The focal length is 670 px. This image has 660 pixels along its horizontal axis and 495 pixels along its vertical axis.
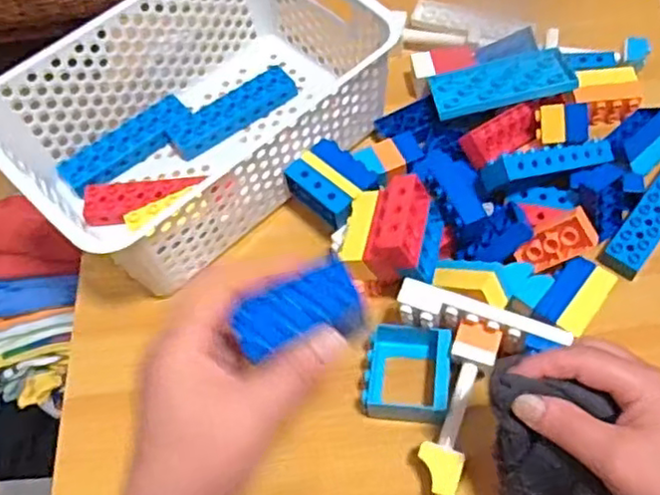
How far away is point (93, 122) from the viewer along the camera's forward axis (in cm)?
64.4

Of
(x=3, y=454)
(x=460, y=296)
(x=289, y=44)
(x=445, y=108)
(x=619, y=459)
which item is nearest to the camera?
(x=619, y=459)

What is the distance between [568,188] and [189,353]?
37.6 cm

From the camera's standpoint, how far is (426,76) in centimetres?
63.4

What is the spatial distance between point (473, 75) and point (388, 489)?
38.0cm

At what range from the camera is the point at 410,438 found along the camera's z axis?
0.493 metres

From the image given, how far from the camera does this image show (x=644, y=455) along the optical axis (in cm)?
33.3

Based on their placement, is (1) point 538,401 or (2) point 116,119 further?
(2) point 116,119

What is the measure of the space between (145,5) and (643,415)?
0.524 meters

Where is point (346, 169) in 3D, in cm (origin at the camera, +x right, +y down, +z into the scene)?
(1.6, -6.5, 56.4)

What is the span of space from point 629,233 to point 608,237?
0.057 feet

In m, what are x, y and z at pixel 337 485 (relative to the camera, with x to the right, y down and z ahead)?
(0.007, 0.174, 0.488)

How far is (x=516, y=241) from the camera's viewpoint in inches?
20.75

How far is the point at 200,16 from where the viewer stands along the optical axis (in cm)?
65.3

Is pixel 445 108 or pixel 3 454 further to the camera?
pixel 3 454

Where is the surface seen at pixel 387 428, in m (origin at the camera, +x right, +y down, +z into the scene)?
(0.045, 0.137, 0.499)

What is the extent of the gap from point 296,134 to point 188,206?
0.339ft

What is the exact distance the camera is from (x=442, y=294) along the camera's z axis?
484 millimetres

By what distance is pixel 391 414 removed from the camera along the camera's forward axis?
0.491 metres

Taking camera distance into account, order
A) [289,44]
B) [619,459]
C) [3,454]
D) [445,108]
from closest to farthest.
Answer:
[619,459] < [445,108] < [289,44] < [3,454]

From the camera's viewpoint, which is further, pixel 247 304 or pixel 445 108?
pixel 445 108

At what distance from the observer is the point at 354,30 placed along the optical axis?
0.611 m

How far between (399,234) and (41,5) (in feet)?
3.184
